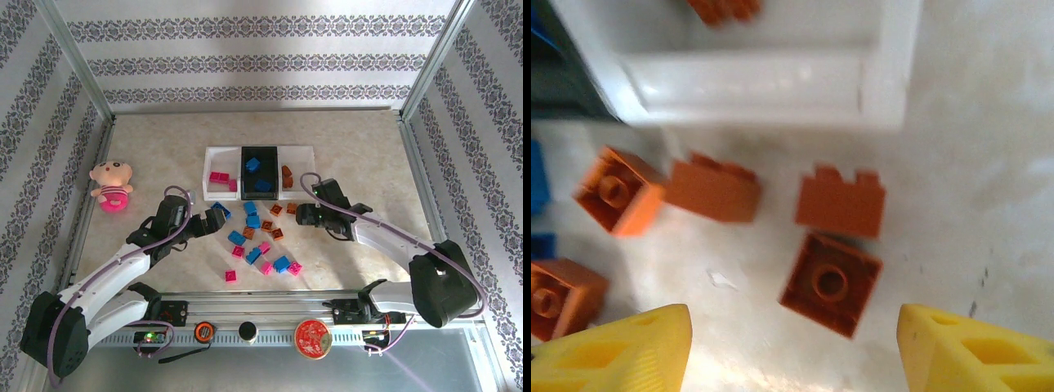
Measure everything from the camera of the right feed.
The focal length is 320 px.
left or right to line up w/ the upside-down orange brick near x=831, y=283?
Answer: Right, judging by the image.
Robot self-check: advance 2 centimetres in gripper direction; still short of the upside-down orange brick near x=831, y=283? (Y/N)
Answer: Y
